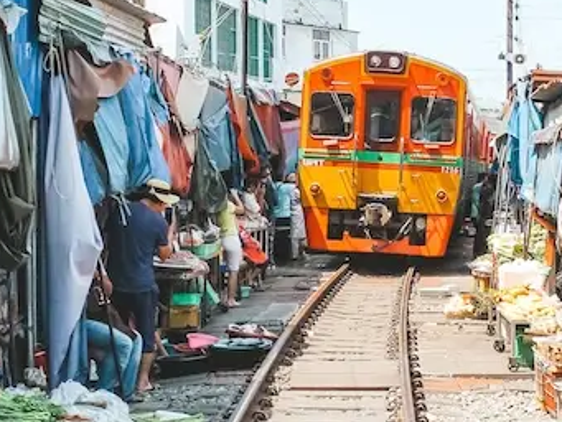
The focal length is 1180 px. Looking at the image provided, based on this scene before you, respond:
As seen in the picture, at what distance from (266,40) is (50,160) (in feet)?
102

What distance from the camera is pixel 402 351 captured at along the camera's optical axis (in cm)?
1254

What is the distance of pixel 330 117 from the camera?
20182mm

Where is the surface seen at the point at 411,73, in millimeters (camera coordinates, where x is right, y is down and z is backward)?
(2218, -2348, -19929)

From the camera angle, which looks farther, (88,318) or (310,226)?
(310,226)

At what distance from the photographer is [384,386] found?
37.4ft

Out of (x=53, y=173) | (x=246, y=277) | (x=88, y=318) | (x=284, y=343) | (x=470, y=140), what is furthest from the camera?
(x=470, y=140)

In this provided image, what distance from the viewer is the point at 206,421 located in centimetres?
975

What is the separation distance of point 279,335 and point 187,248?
1889 mm

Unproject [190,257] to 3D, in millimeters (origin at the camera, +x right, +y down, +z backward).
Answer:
(-1005, 521, -13362)

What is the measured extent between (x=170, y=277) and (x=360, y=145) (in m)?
7.71

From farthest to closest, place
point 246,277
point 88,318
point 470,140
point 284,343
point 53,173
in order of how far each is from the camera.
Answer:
point 470,140
point 246,277
point 284,343
point 88,318
point 53,173

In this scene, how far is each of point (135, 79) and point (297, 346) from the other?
146 inches

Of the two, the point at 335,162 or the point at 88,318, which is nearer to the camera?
the point at 88,318

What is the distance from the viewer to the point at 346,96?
20.1m

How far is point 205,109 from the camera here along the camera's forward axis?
1660 centimetres

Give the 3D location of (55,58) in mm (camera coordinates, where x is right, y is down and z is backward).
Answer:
(-1756, -1194, -9336)

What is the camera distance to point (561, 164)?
1229 cm

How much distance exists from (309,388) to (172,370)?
154 cm

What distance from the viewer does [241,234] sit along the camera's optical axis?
18857 mm

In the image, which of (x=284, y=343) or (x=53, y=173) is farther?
(x=284, y=343)

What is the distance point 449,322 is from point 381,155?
15.5ft

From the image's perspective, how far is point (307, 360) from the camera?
12.8 metres
